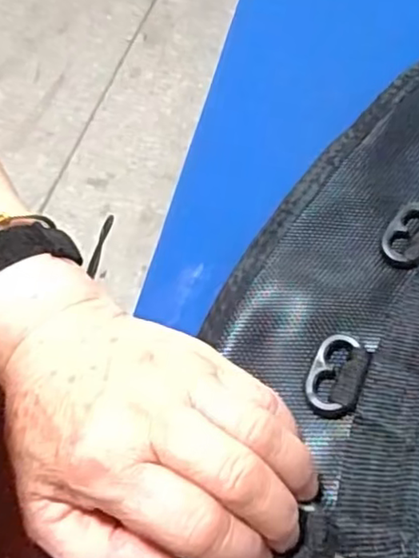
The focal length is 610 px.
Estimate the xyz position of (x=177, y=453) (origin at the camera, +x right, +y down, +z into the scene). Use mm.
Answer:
(-10, 65, 249)

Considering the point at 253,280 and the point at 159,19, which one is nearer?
the point at 253,280

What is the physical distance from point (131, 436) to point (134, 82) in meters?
1.265

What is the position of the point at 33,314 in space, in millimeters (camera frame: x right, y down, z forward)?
(-79, 14, 306)

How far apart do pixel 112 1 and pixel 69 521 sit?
60.17 inches

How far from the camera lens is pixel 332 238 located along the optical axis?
336mm

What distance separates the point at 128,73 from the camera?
4.644 ft

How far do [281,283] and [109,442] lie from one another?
0.409ft

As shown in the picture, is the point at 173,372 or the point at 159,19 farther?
the point at 159,19

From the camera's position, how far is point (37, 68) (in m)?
1.475

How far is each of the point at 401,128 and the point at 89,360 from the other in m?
0.221

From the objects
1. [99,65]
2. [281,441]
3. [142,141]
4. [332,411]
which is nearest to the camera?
[281,441]

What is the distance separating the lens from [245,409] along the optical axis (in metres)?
0.262

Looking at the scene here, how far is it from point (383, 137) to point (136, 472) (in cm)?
23.1

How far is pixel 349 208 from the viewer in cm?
34.1

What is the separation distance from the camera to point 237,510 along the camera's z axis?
0.802 ft

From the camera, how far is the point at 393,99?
0.363 m

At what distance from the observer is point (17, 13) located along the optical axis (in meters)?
1.596

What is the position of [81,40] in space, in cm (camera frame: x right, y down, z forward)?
(-31.9, -60.3, 153.1)

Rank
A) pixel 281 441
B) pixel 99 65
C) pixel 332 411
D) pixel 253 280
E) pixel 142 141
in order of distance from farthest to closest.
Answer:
pixel 99 65, pixel 142 141, pixel 253 280, pixel 332 411, pixel 281 441

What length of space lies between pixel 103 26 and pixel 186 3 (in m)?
0.220

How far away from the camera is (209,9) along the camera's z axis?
1.506 m

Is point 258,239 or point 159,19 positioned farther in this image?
point 159,19
